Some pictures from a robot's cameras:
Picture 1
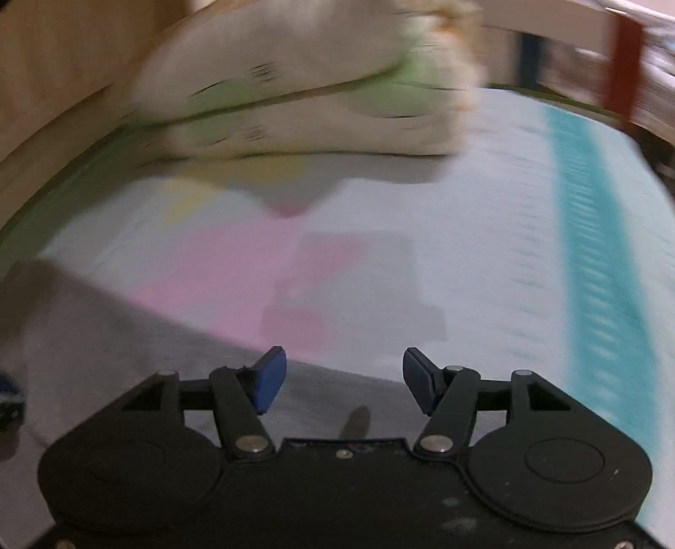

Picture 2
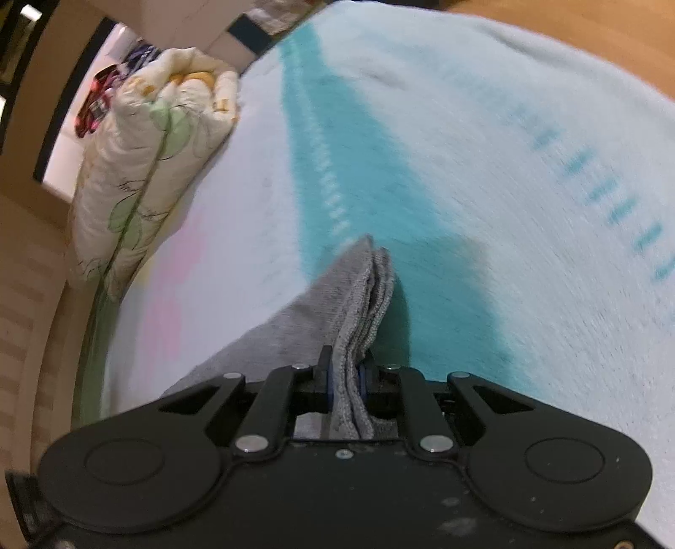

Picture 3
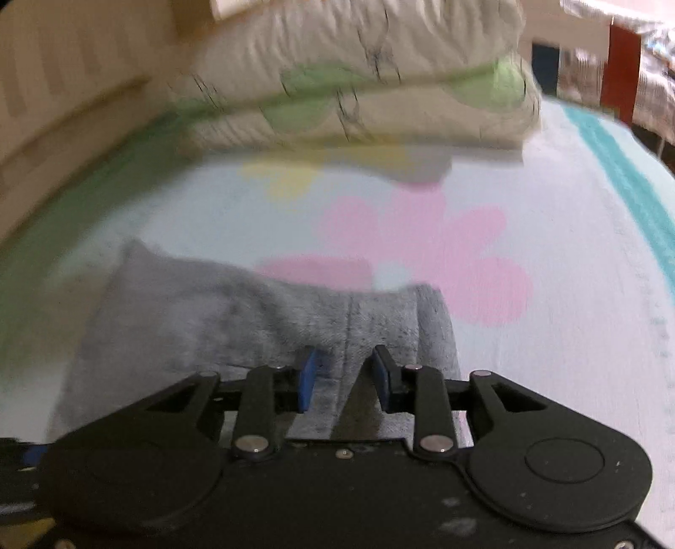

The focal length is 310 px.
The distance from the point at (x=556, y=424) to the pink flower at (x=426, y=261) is 0.23 m.
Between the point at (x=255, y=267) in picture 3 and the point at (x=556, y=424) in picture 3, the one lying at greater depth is the point at (x=255, y=267) in picture 3.
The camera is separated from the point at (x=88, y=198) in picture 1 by 0.46 m.
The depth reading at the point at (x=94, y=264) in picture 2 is 0.63 m.
